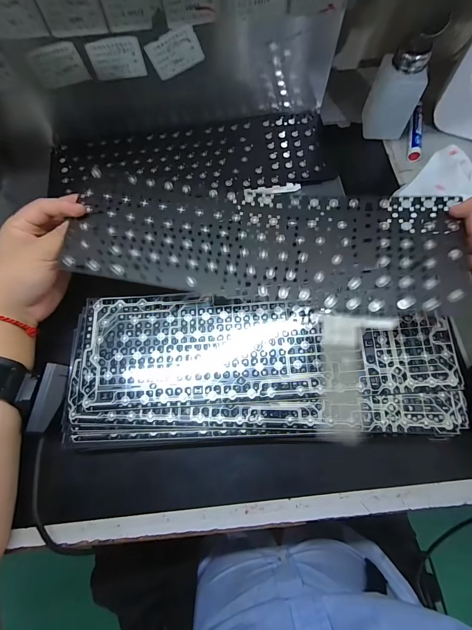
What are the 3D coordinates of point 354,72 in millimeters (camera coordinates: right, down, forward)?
(196, -398, 505)

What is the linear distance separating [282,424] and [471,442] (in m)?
0.198

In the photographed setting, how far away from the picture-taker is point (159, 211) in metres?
0.307

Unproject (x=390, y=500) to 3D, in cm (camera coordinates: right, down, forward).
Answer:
(14.8, 17.9, 27.3)

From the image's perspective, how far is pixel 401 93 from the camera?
0.394 m

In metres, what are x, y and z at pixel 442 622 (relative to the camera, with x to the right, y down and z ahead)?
(0.162, 0.242, 0.219)

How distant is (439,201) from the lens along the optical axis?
0.905ft

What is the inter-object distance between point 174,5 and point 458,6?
0.468 meters

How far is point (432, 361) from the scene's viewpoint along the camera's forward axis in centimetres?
28.0

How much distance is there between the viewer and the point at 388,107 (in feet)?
1.347

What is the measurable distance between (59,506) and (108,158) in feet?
1.451

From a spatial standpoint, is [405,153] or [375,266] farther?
[405,153]

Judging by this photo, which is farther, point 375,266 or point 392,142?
point 392,142

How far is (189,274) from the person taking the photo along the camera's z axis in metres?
0.287

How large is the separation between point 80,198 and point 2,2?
0.682 ft

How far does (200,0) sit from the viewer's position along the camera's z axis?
329 millimetres

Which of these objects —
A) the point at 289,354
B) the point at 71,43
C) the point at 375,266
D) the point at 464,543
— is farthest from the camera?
the point at 464,543

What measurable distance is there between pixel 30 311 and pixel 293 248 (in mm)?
271

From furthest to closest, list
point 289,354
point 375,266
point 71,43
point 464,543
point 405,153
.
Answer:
1. point 464,543
2. point 405,153
3. point 71,43
4. point 289,354
5. point 375,266

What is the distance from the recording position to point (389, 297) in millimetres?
258

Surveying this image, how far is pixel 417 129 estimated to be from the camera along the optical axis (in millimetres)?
427

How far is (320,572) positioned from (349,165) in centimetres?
52.2

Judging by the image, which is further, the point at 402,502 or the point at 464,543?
the point at 464,543
